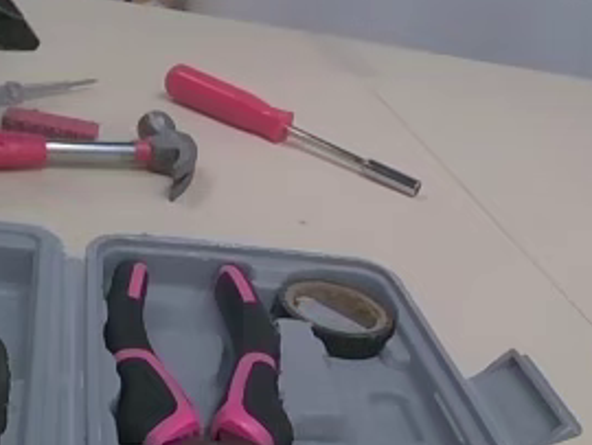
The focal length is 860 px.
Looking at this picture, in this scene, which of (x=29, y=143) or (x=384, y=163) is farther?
(x=384, y=163)

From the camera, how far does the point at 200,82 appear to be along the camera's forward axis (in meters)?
0.55

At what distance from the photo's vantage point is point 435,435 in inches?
11.00

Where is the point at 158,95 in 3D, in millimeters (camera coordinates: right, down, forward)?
(-91, -83, 568)

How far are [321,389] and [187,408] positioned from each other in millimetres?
52

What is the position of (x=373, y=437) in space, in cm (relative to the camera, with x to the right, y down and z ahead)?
(2.4, 6.8, 27.0)

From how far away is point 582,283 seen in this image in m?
0.46

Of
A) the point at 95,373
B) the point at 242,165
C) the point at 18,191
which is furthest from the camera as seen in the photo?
the point at 242,165

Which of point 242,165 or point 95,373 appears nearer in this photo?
point 95,373

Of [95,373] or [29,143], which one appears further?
[29,143]

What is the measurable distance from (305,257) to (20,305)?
113 millimetres

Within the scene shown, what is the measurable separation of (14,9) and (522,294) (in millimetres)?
295

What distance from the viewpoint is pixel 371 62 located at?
0.79 metres

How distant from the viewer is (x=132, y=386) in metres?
0.24

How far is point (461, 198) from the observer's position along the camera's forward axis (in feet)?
1.73

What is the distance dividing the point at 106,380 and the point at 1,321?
56 mm

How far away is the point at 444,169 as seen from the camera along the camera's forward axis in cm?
56.4

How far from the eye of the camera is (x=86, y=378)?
23.9cm

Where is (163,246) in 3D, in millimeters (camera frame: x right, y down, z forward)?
(-50, 9, 320)

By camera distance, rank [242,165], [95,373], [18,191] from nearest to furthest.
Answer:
[95,373] → [18,191] → [242,165]

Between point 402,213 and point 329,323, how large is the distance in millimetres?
180

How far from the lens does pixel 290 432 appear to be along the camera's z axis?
24.5 centimetres

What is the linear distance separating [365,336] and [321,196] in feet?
0.59
